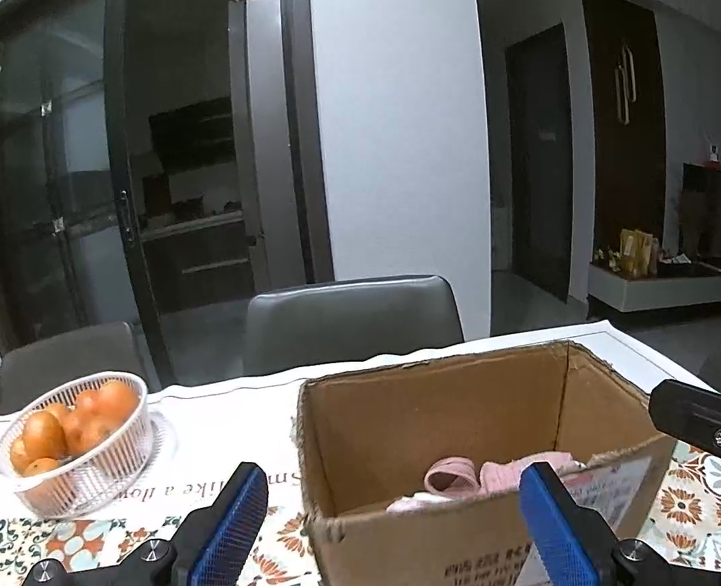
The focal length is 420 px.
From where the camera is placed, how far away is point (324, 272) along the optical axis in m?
1.447

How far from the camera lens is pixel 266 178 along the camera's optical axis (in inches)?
58.60

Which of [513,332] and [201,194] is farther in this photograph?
[201,194]

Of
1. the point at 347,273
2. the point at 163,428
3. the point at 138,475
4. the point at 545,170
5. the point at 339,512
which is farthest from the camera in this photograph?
the point at 545,170

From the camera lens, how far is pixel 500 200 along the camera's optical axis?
3453 mm

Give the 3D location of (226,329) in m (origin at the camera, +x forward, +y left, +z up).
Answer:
(2.828, 0.954, -0.233)

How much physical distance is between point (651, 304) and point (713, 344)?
21.40 inches

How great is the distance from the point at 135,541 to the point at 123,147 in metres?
1.396

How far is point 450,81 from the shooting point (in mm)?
1283

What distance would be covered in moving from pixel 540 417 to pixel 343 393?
0.594ft

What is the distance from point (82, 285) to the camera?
4.672ft

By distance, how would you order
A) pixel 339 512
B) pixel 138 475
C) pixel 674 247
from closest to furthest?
pixel 339 512 → pixel 138 475 → pixel 674 247

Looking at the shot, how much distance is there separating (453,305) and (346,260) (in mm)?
779

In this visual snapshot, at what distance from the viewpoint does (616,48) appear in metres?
1.934

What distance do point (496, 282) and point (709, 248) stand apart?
1.793 meters

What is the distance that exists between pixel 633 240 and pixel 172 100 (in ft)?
11.564

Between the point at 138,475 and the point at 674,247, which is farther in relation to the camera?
the point at 674,247

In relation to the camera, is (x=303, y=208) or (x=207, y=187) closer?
(x=303, y=208)

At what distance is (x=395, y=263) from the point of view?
145.3 centimetres

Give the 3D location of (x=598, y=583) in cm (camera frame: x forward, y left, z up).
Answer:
(5.4, -4.5, -5.3)

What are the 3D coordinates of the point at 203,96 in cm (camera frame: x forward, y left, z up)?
(298.9, 129.6, 165.8)

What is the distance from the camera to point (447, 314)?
0.682m

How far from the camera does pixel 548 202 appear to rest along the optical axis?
2875 millimetres
